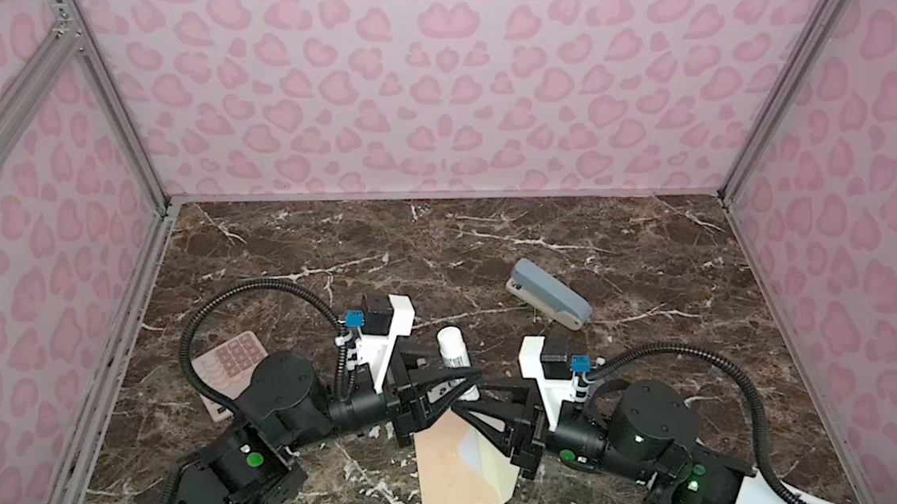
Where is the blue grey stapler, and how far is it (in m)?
(535, 285), 1.026 m
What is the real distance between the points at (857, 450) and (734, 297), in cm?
29.0
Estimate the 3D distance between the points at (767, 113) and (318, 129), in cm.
83.4
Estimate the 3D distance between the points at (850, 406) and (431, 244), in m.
0.739
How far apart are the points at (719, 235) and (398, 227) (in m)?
0.629
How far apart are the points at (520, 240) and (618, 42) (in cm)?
39.1
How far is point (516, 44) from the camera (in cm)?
101.9
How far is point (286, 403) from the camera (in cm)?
51.4
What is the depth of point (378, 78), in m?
1.063
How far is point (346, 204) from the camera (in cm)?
123.0
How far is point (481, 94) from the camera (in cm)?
109.1
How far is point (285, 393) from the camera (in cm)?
51.9
